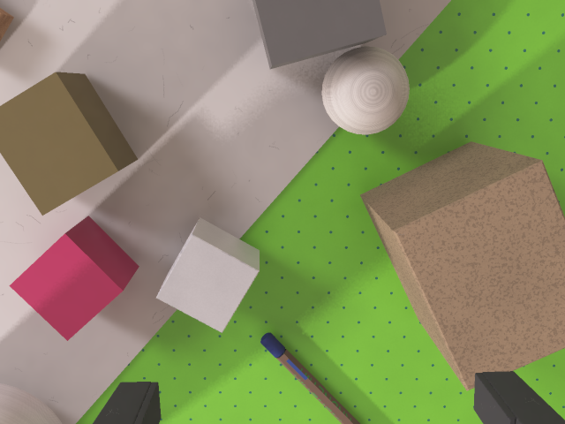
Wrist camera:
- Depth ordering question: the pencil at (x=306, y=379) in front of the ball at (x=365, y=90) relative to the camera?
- No.
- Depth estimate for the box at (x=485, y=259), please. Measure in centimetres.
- 22.9 centimetres.
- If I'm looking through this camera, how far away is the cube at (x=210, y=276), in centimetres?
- 26.8 centimetres.
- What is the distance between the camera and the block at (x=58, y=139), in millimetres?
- 246 millimetres.
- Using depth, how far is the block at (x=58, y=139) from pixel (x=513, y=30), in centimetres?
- 22.1 centimetres.
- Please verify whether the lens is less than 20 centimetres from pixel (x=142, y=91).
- No.
